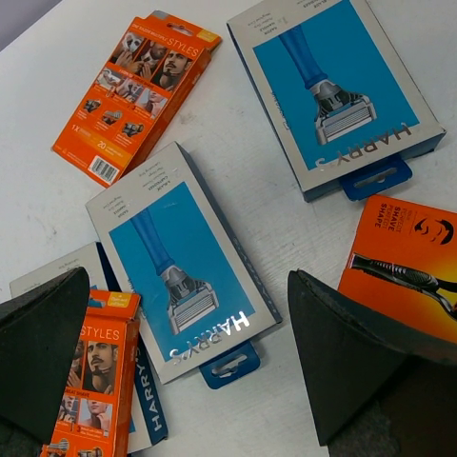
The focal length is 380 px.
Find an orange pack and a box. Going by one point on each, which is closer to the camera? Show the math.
Orange pack: pixel (160, 57), depth ≈ 38.4 cm
Box: pixel (348, 113), depth ≈ 30.3 cm
Compare the depths: 30.3 < 38.4
Answer: box
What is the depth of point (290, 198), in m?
0.339
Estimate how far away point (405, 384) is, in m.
0.064
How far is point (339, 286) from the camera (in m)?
0.290
